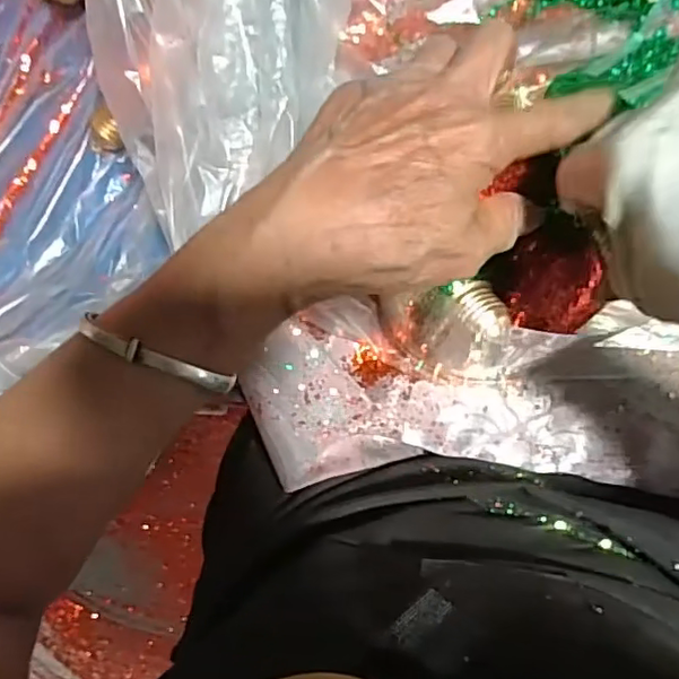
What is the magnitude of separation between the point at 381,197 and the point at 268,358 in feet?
0.610

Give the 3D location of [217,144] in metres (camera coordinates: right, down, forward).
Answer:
(-0.065, -0.099, 0.352)

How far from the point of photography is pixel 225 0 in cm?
34.0

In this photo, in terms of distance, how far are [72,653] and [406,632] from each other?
1052mm

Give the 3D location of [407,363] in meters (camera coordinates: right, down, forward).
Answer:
(0.040, 0.017, 0.411)

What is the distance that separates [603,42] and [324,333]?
0.241 m

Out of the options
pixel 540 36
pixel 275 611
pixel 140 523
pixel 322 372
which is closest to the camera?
pixel 275 611

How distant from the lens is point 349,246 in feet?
0.729

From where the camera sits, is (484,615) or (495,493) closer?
(484,615)

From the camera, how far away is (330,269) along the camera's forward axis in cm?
22.3

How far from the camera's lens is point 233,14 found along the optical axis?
34.2cm

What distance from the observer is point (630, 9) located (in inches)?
17.39

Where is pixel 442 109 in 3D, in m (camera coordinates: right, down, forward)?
(0.034, -0.077, 0.241)

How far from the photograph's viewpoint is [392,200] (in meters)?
0.227

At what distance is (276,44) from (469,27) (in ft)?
0.552

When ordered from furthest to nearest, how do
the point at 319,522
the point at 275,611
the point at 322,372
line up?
1. the point at 322,372
2. the point at 319,522
3. the point at 275,611

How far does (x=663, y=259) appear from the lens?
21.3 cm

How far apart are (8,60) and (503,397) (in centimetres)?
39.6

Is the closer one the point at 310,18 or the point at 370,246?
the point at 370,246

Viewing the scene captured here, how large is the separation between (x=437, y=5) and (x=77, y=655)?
3.599 ft

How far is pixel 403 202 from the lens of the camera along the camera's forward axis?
8.95 inches

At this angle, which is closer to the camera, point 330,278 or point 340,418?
point 330,278

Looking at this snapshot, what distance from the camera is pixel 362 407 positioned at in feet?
1.302
